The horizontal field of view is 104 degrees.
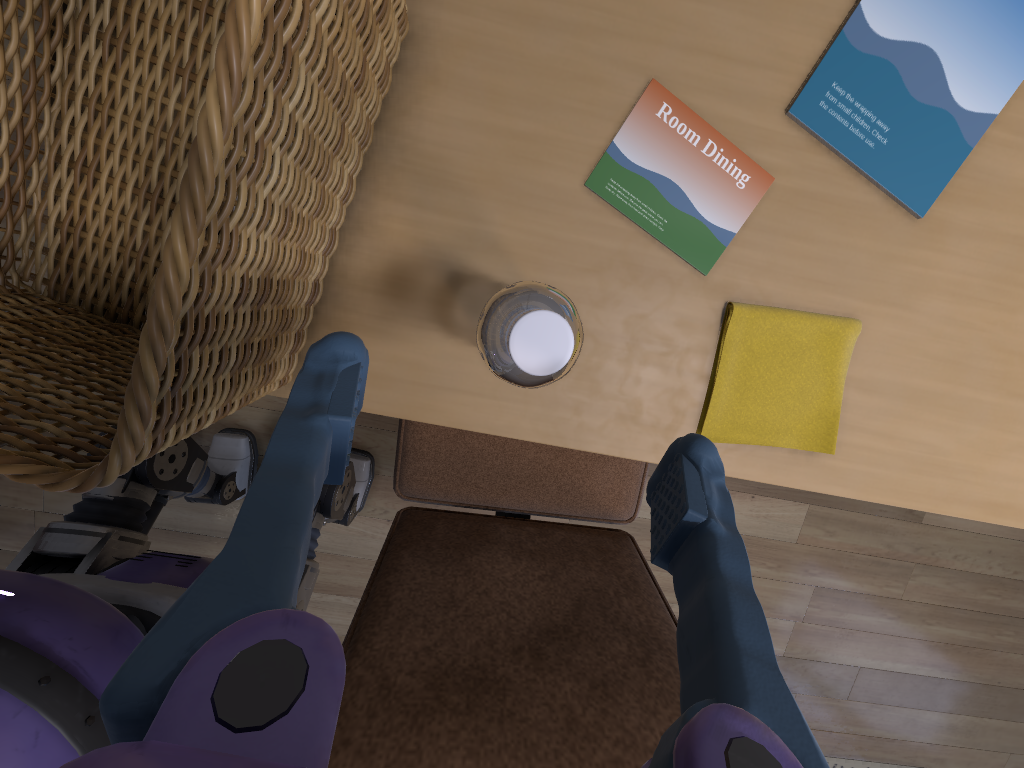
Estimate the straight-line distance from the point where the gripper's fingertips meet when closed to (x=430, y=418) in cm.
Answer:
27.4

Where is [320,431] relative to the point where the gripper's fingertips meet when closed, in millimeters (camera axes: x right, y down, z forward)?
(-45, -1, -47)

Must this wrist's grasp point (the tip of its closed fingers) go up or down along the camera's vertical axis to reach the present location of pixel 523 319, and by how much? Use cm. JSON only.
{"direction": "up", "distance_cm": 4.1}

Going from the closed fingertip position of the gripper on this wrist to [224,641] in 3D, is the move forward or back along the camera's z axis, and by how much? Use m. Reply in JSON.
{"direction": "back", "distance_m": 0.087}

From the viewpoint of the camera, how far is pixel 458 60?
13.37 inches

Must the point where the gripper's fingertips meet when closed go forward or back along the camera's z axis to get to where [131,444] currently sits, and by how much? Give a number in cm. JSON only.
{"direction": "forward", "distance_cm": 5.3}

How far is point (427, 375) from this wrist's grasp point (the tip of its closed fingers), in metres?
0.267

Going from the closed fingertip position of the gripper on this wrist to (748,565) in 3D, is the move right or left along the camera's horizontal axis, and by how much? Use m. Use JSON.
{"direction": "right", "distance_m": 0.052}

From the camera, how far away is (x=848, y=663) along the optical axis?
140.6 centimetres

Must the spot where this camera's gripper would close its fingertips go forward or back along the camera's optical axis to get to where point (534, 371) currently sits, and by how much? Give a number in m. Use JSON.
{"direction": "forward", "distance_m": 0.049}

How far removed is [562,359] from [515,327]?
2.6 cm

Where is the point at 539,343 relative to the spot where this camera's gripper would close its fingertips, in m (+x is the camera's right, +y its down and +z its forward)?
(0.010, -0.030, 0.047)

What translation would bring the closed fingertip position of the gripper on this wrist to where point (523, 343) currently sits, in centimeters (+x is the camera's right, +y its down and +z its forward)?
(0.3, -3.0, 4.6)

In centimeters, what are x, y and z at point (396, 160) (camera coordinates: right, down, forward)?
(-10.2, -19.7, 35.1)

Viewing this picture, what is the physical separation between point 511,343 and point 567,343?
2.6 centimetres

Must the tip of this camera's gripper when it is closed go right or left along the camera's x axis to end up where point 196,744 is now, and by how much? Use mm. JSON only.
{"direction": "left", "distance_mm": 34}

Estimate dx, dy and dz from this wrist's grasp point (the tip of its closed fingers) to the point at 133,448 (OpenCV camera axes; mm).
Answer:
(-182, 19, 54)

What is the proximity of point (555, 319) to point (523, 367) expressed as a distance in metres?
0.026

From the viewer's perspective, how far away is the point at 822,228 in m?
0.382

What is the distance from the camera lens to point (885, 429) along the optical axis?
424 mm
